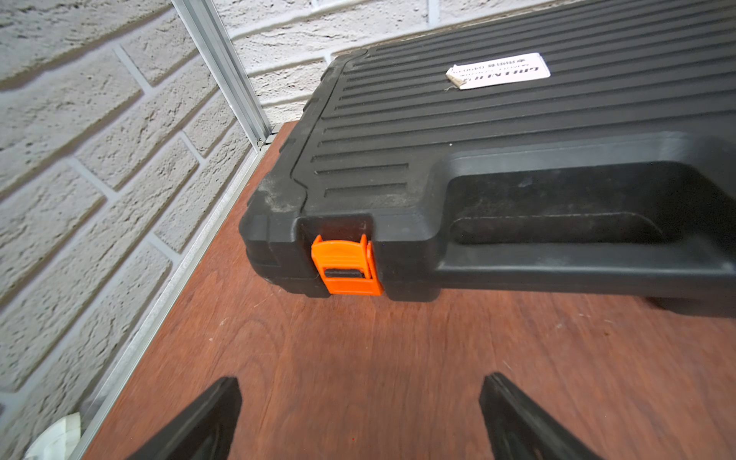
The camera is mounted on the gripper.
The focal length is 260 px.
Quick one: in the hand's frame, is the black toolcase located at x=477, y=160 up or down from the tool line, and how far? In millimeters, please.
Move 58mm up.
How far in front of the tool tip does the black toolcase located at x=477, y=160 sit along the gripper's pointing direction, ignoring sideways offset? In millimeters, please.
Close to 82mm.
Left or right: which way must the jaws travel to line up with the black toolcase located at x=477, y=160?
Right, that's it.
